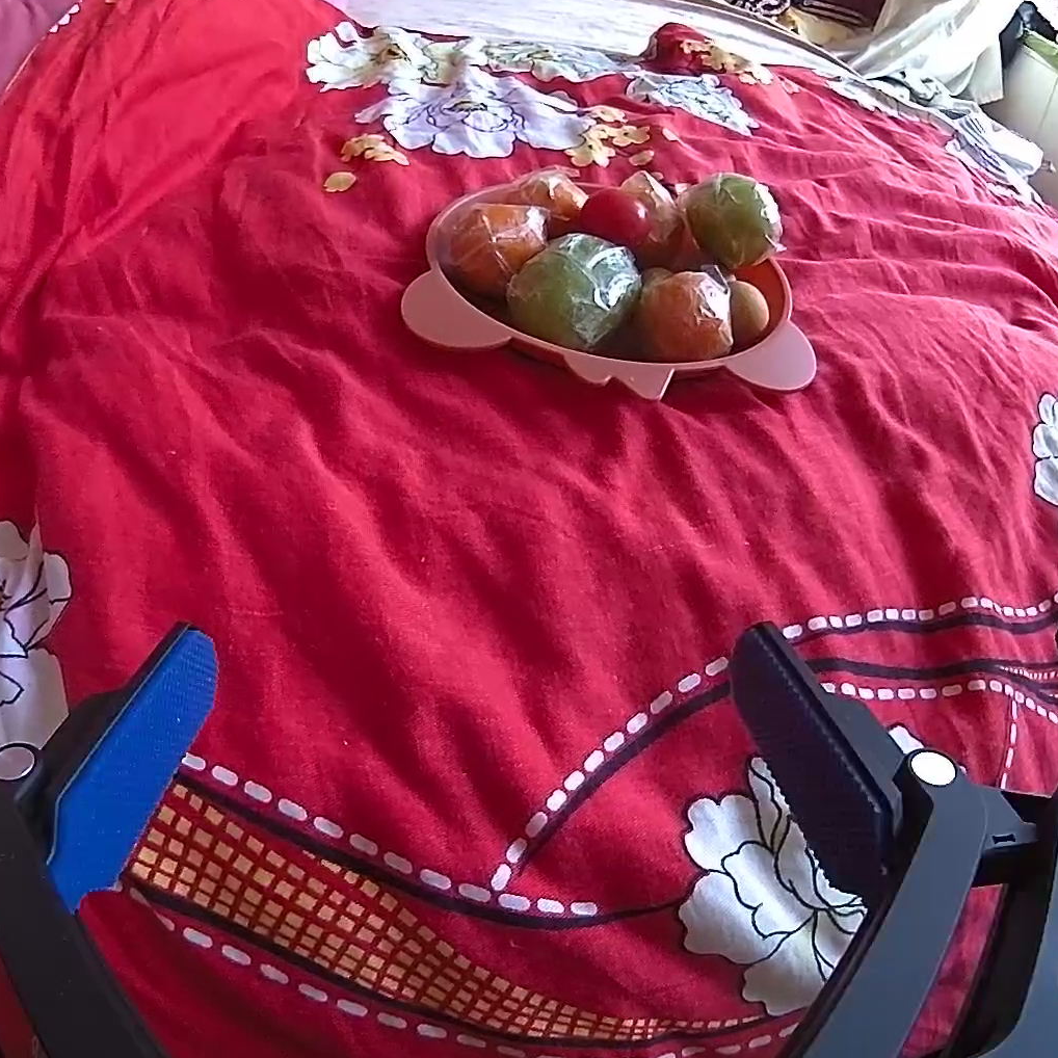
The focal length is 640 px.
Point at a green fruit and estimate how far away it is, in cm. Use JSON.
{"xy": [572, 293], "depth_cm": 21.8}
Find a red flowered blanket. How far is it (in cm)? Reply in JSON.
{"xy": [473, 828], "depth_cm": 12.9}
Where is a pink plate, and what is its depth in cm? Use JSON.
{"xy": [432, 308], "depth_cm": 22.7}
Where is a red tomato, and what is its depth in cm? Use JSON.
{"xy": [612, 213], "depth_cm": 24.2}
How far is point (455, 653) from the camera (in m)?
0.157
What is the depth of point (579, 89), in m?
0.414
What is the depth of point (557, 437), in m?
0.210
